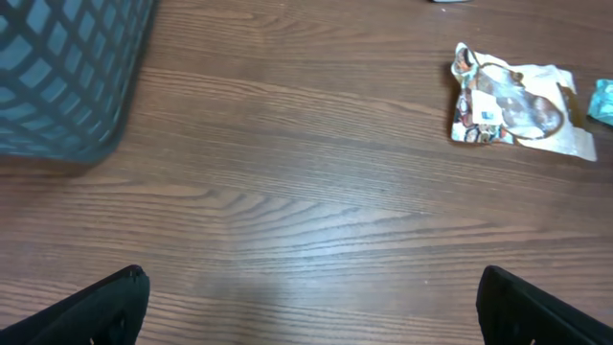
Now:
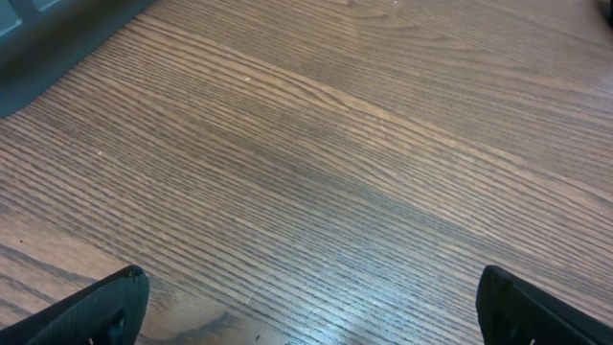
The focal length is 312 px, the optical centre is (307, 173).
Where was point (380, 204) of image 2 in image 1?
[291, 136]
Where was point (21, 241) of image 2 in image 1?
[156, 191]
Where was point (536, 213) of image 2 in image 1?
[362, 120]
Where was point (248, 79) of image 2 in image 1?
[213, 90]
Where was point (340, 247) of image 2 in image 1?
[277, 159]
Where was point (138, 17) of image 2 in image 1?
[142, 70]
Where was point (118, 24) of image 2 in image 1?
[130, 77]
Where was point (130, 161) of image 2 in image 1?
[179, 149]
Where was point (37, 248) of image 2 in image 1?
[163, 191]
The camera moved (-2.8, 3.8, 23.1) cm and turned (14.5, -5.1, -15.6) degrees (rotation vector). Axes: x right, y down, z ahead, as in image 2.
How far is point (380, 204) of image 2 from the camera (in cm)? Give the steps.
In image 1: (291, 136)
Lens distortion: small
Without the rotation = (291, 136) rotated by (-14.5, 5.1, 15.6) degrees = (318, 215)
Shift in x = 318 - 380 = -62 px
Pixels from centre = 318 - 307 = 11 px
Depth = (focal length * move right - pixels from centre * move ahead) / shift = (312 * (-2.8) - 11 * 23.1) / (-62) = (-873.6 - 254.1) / (-62) = -1127.7 / (-62) = 18.2 cm
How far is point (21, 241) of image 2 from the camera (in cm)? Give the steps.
In image 1: (156, 191)
Lens distortion: small
Without the rotation = (156, 191) rotated by (-14.5, 5.1, 15.6) degrees = (175, 232)
Shift in x = 175 - 21 = 154 px
Pixels from centre = 175 - 307 = -132 px
Depth = (focal length * move right - pixels from centre * move ahead) / shift = (312 * (-2.8) - (-132) * 23.1) / 154 = (-873.6 - (-3049.2)) / 154 = 2175.6 / 154 = 14.1 cm
